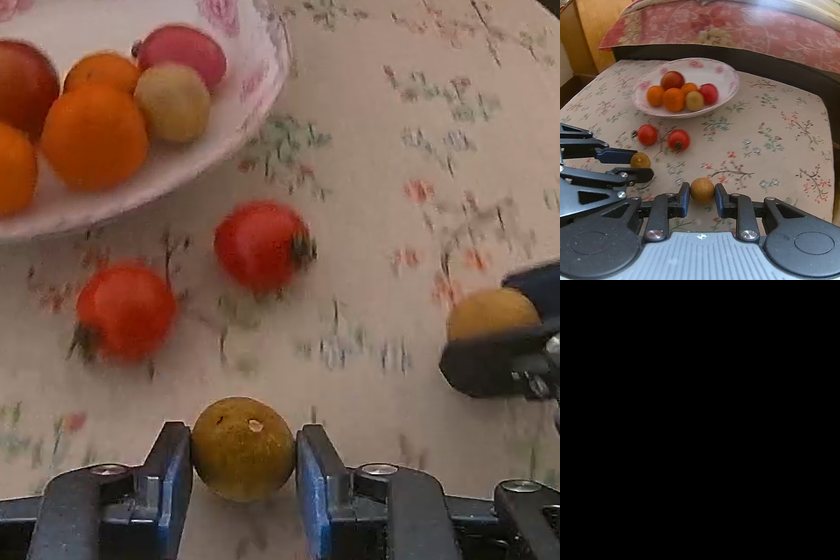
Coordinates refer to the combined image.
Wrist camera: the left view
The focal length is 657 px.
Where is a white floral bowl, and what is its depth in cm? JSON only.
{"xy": [249, 49], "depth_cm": 24.7}
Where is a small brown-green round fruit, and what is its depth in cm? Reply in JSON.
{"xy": [242, 458], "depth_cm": 13.9}
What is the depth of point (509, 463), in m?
0.171
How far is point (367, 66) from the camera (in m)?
0.276
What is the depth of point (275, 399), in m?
0.186
